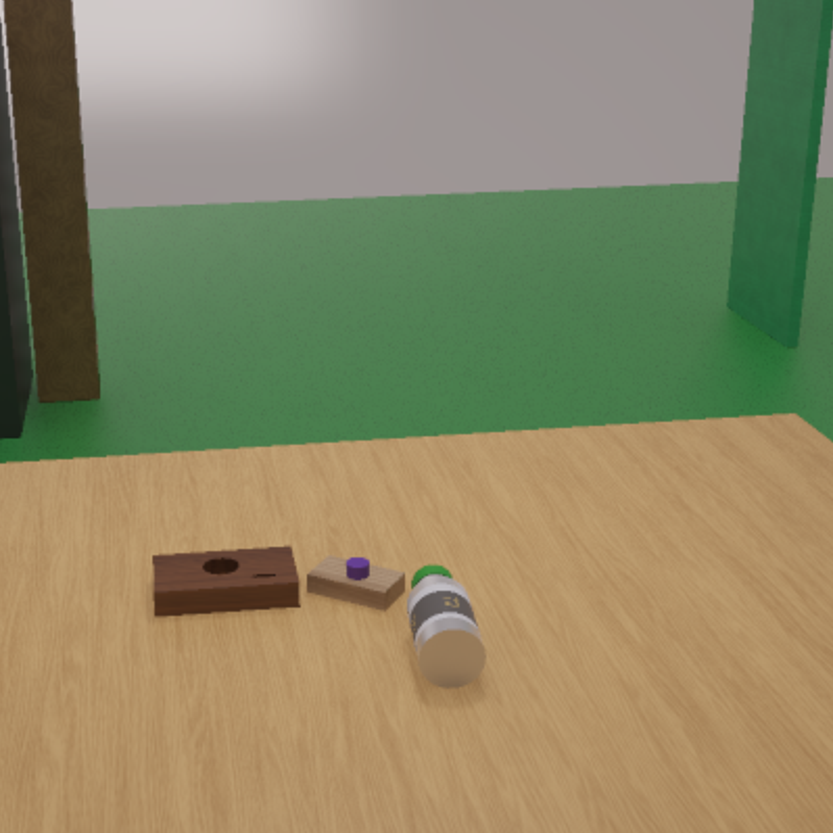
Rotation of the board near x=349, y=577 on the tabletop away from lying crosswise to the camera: 24 degrees
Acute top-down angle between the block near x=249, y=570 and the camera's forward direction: 79 degrees
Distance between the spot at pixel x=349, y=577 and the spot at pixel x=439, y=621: 127 millimetres
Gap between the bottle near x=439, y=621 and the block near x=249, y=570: 79 millimetres
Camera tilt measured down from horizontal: 21 degrees
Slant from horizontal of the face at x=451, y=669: 90 degrees
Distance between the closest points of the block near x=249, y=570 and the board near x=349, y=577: 8 millimetres
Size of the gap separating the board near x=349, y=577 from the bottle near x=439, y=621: 17 millimetres
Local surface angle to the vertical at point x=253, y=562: 90 degrees
